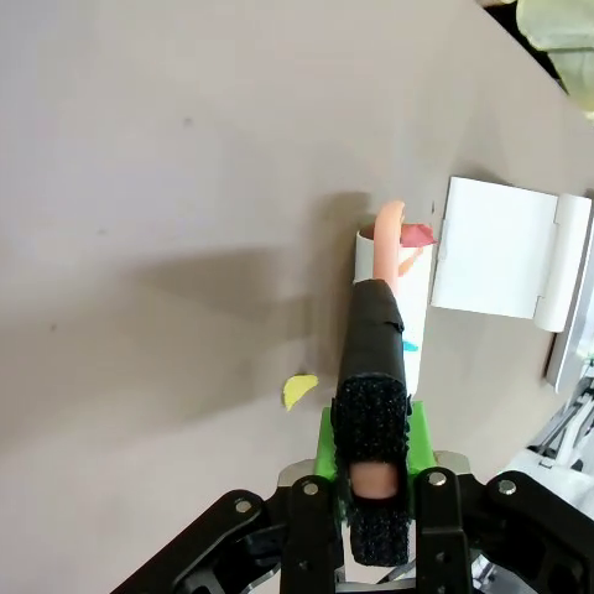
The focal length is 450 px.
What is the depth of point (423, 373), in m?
0.376
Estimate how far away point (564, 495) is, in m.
0.933
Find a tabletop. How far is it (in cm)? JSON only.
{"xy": [145, 187], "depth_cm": 15.6}
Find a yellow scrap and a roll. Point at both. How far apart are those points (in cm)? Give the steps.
Yellow scrap: at (298, 392), depth ≈ 26.2 cm
Roll: at (415, 297), depth ≈ 31.9 cm
Gap across the image ≈ 9.6 cm
Depth gap = 31.9 − 26.2 = 5.7 cm
Straight-line distance = √(gap across the image² + depth gap²) = √(9.6² + 5.7²) = 11.2 cm
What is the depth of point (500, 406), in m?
0.588
